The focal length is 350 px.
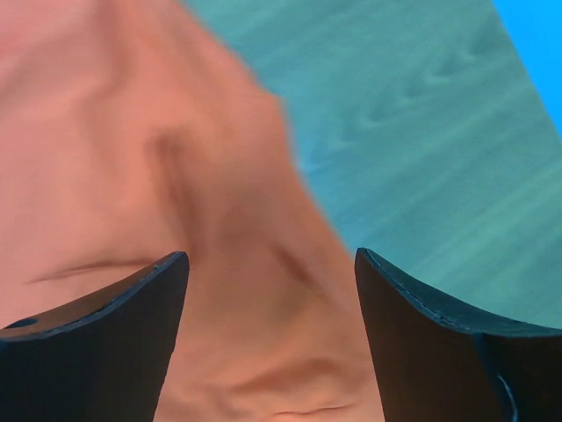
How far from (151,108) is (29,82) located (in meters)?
0.061

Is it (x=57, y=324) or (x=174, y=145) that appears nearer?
(x=57, y=324)

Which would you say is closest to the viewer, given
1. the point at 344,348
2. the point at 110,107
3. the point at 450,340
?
the point at 450,340

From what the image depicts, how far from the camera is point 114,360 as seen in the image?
0.278 ft

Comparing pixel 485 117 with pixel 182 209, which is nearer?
pixel 182 209

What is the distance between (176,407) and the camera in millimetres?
193

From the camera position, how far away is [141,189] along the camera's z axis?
0.185 metres

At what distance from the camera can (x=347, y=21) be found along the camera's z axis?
198mm

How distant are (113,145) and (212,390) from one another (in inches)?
5.74

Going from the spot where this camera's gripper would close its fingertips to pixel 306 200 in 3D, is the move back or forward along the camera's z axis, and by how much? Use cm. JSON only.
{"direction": "forward", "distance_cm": 5.0}

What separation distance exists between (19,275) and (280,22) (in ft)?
0.637

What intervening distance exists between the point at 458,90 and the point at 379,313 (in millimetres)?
164

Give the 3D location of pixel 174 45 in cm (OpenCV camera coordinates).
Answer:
(-5.8, -9.0, 18.5)

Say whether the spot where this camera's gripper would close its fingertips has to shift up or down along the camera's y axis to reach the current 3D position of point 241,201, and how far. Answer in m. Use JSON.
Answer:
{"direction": "up", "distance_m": 0.026}

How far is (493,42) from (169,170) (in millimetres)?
211

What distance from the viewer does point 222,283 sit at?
194mm

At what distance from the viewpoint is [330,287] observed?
0.664 feet

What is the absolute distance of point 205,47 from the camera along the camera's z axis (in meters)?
0.187

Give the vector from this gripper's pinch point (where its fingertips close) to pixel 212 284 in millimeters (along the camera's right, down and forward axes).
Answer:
(-34, 20, 44)

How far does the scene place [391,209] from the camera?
0.680ft

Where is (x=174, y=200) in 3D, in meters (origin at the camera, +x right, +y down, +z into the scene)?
(-0.059, -0.007, 0.188)

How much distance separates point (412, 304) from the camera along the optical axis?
8.6cm

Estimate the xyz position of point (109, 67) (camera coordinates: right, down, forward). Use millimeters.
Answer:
(-91, -77, 180)

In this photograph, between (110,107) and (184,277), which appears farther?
(110,107)

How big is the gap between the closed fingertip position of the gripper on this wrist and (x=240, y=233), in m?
0.050

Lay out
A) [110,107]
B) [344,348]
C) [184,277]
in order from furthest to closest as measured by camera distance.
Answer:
1. [344,348]
2. [110,107]
3. [184,277]

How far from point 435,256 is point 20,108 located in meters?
0.244
